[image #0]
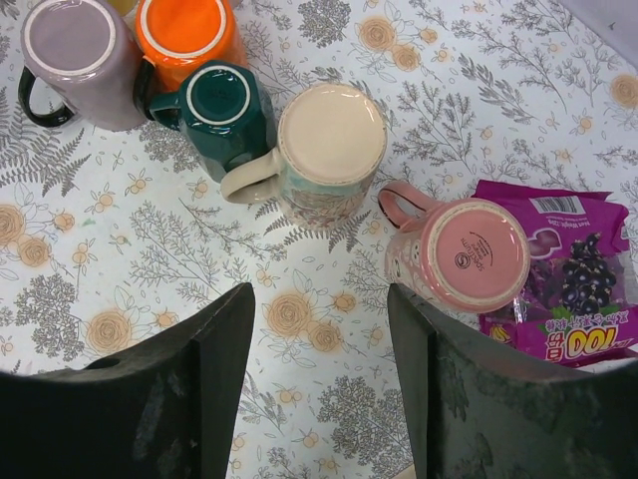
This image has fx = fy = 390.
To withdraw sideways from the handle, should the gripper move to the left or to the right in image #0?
Right.
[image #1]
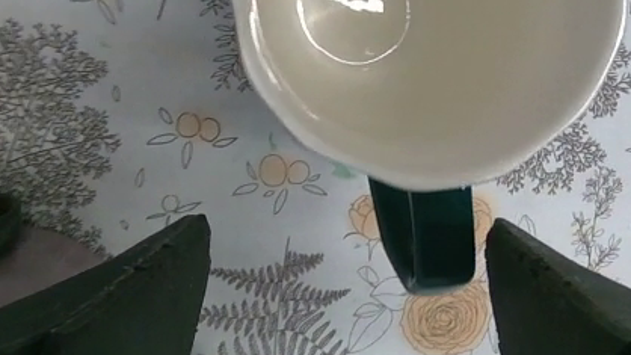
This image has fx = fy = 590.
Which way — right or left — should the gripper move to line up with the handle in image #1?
Right.
